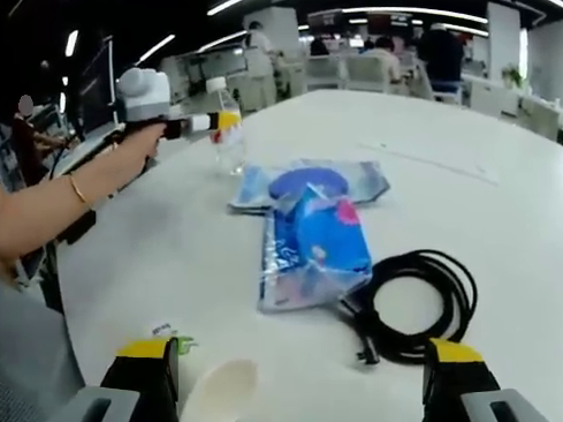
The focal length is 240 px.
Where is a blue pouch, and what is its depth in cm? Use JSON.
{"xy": [327, 270], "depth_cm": 18.3}
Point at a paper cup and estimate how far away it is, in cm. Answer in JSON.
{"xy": [206, 412], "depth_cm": 11.8}
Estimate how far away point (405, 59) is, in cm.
199.9
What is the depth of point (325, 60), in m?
2.31
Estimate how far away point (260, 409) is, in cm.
14.6
